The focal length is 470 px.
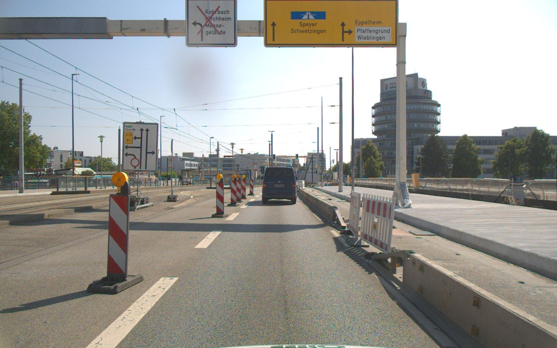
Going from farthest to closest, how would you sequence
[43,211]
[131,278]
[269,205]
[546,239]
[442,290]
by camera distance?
[269,205] → [43,211] → [546,239] → [131,278] → [442,290]

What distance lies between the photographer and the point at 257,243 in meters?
10.4

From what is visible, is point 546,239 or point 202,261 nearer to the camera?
point 202,261

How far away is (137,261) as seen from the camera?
316 inches

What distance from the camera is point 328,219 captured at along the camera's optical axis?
1584cm

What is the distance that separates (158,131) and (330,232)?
1069 cm

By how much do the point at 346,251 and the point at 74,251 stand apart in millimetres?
5250

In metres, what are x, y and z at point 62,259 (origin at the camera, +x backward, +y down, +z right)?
(-8.06, 1.46, -3.80)

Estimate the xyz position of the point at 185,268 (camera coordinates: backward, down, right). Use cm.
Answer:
(-739, 147, -153)

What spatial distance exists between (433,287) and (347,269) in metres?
2.39

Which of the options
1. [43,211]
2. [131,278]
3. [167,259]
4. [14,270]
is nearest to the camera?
[131,278]

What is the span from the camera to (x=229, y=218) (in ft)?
52.1

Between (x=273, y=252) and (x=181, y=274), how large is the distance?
8.24 feet

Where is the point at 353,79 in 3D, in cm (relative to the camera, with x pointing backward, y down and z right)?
(-3493, -649, 528)

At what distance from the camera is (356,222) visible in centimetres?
1093

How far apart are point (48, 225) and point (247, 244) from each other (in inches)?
244

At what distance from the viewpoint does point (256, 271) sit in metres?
7.32

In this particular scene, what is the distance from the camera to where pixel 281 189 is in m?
24.4

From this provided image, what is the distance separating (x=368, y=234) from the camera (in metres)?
9.92

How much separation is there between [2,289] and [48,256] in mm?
2529

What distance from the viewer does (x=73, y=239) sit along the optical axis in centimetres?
1052

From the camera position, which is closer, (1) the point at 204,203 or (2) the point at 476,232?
(2) the point at 476,232

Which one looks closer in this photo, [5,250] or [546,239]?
[5,250]
